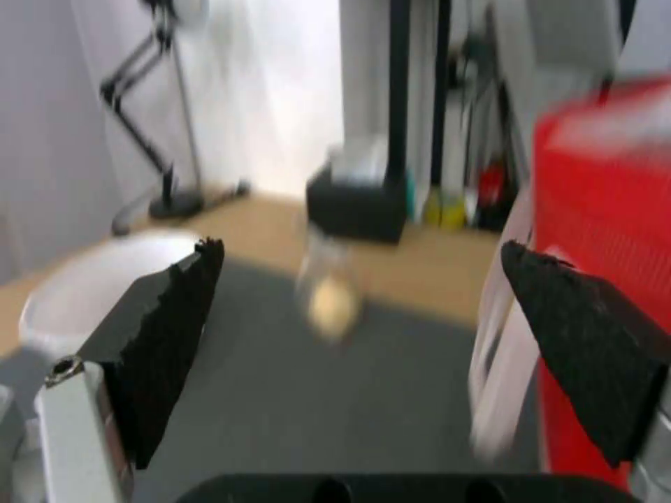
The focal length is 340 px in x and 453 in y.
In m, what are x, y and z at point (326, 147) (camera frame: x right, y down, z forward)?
(-0.025, -0.196, 0.869)

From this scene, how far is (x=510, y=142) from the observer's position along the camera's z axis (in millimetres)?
2405

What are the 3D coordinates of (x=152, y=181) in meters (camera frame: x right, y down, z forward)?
(-0.629, -0.176, 1.168)

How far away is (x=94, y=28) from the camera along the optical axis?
3.502ft

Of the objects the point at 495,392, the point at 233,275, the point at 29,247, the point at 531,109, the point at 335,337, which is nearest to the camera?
the point at 495,392

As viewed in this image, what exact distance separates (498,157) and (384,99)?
6.471ft

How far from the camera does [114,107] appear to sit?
879 millimetres

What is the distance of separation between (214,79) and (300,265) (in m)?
0.558

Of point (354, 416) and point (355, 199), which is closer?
point (354, 416)

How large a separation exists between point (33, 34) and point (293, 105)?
0.810 m

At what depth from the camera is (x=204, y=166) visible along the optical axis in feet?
3.603

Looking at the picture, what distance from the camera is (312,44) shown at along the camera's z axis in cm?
79.2

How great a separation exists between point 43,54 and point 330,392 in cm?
119.3

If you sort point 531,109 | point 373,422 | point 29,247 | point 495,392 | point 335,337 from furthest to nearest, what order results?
1. point 531,109
2. point 29,247
3. point 335,337
4. point 373,422
5. point 495,392

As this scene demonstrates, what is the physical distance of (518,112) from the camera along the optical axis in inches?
99.55

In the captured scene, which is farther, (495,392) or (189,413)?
(189,413)

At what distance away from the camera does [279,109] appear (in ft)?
2.943

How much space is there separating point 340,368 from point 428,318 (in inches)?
6.26

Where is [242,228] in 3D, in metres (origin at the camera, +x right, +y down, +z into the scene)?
(-0.230, -0.040, 0.838)

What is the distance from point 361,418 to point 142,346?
37.0 cm

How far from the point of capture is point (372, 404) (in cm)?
42.7

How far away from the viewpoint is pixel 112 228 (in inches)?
32.61

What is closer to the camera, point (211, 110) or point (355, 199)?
point (355, 199)
